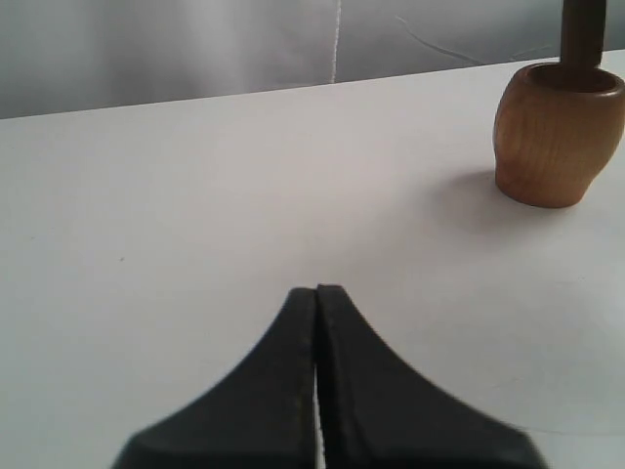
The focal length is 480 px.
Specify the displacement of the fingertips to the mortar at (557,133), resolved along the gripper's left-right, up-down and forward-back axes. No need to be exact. 7 inches to the right; 0 inches up; 10 inches forward
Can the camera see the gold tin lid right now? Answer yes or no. No
